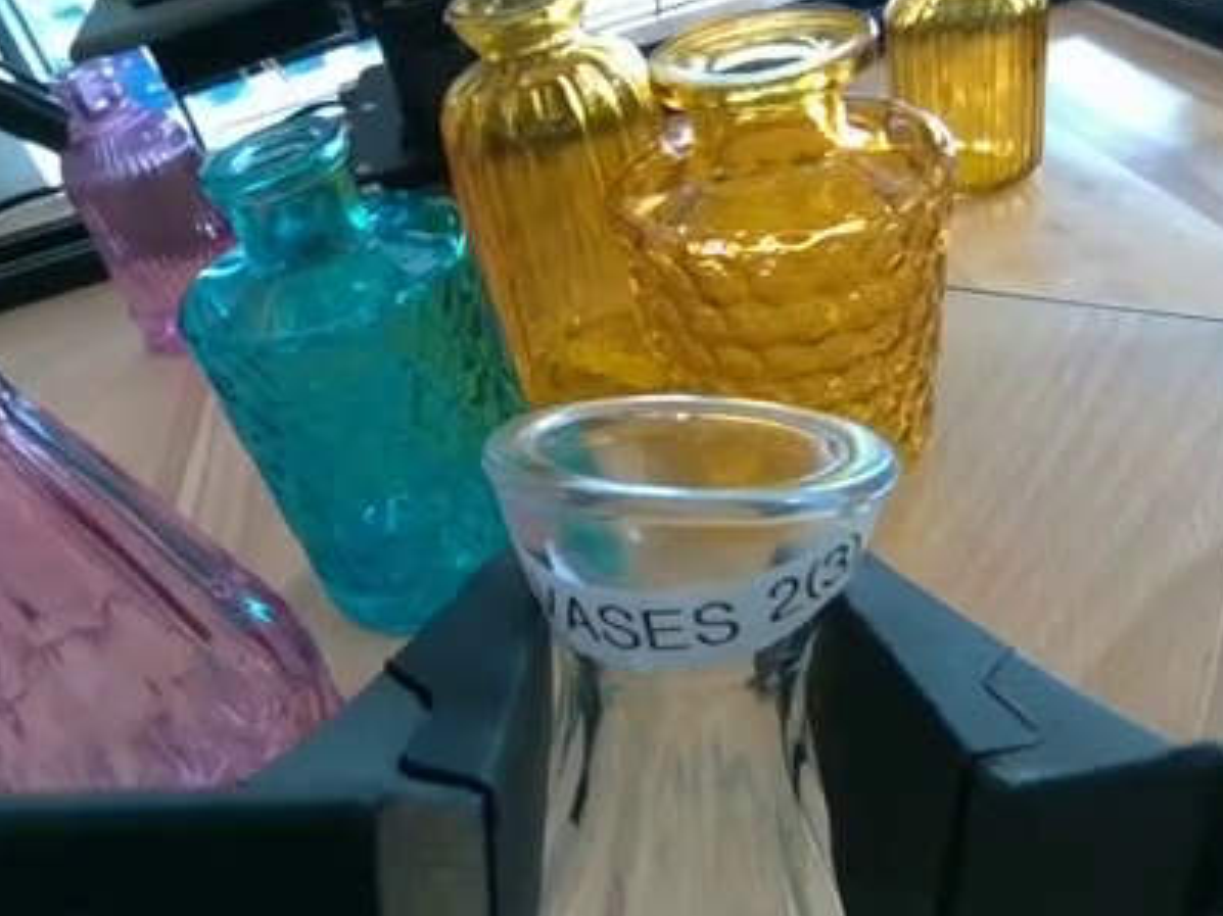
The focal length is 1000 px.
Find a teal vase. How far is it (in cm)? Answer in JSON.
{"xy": [341, 332], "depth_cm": 18.5}
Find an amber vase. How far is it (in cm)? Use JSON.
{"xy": [783, 215], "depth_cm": 18.8}
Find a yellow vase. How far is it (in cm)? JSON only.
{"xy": [967, 13], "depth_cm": 38.4}
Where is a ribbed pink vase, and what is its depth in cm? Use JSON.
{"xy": [102, 663], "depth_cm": 16.2}
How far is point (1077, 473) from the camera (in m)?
0.22
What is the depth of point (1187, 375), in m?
0.24
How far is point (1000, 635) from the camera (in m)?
0.20
